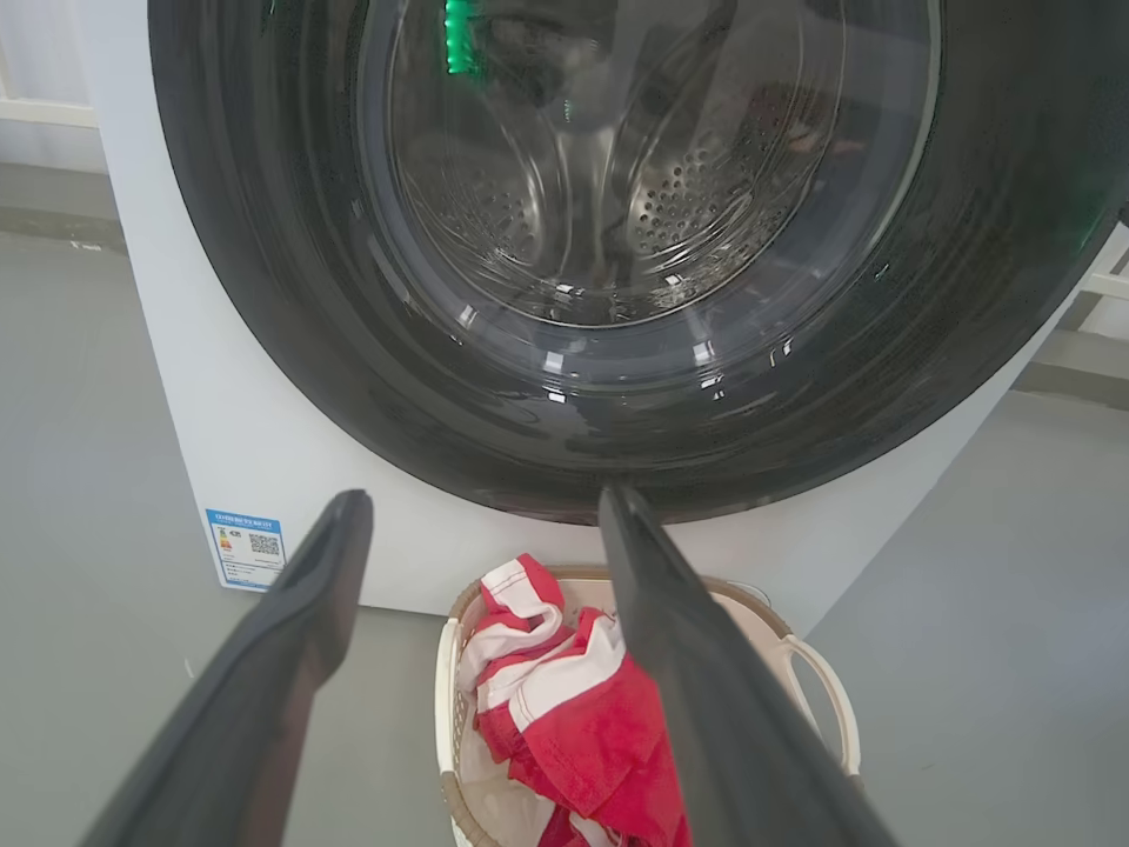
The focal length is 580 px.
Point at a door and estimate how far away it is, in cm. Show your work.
Location: (262, 234)
Endpoints: (212, 262), (1091, 262)
Size in the image = 1091 - 212 = 879 px
Actual size: about 46.7 cm
Distance = focal length * actual size / size in the image = 580 * 46.7 / 879 = 30.8 cm
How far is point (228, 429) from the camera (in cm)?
45.6
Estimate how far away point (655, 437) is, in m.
0.39
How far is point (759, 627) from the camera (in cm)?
46.9
